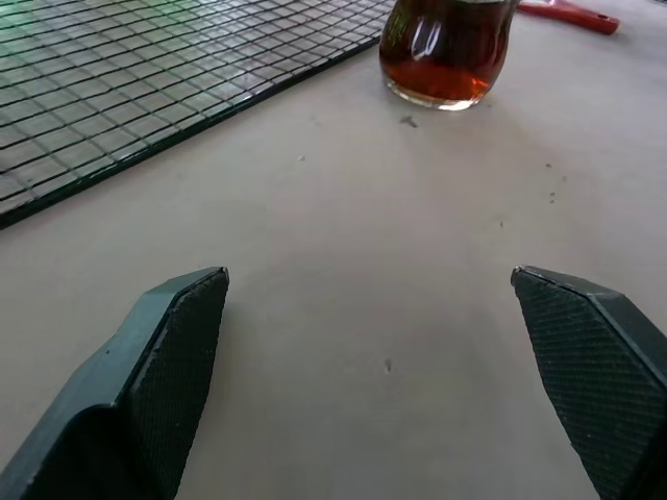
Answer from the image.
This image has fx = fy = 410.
**Question:** Who is nearer to the camera, the bottle @ (448, 63) or pixel (148, 314)?
**Answer:** pixel (148, 314)

**Question:** Tell me if pixel (592, 267) is nearer to the camera than 0.07 metres.
**Answer:** no

**Question:** What distance separates pixel (300, 475) from the camera?
**Answer:** 0.081 metres

**Question:** Estimate how far from the lens pixel (420, 384) is.
**Answer:** 0.097 metres

**Question:** Depth of pixel (168, 125) from the viewer?
**Answer:** 0.145 metres

